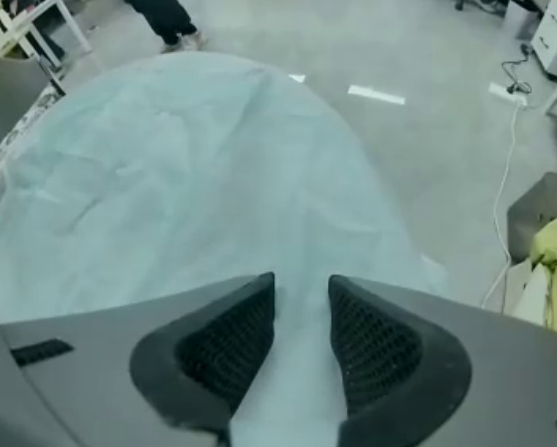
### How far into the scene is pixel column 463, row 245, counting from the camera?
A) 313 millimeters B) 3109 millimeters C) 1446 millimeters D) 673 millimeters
D

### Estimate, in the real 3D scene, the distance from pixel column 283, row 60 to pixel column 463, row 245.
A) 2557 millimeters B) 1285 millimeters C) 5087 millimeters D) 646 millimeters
B

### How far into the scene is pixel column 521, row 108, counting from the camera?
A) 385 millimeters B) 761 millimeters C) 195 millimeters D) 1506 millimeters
B

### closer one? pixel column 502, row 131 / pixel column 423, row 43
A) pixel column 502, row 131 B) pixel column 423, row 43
A

